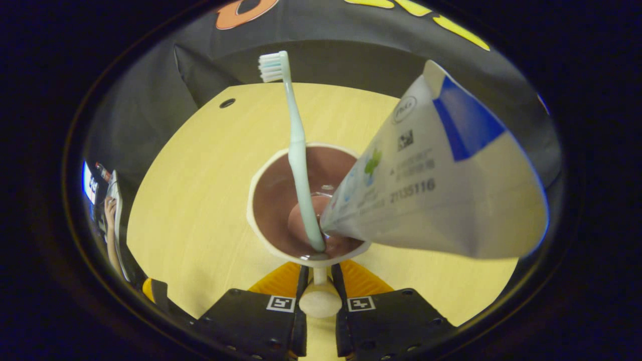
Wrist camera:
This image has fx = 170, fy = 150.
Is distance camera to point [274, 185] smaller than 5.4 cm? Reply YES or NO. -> NO
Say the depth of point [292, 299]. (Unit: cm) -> Maybe 6.4 cm.
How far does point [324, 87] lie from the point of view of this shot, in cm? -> That's 33.2 cm.
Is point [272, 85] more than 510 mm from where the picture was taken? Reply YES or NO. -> NO
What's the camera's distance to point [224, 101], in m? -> 0.320 m from the camera.
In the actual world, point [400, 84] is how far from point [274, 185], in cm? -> roughly 38.5 cm
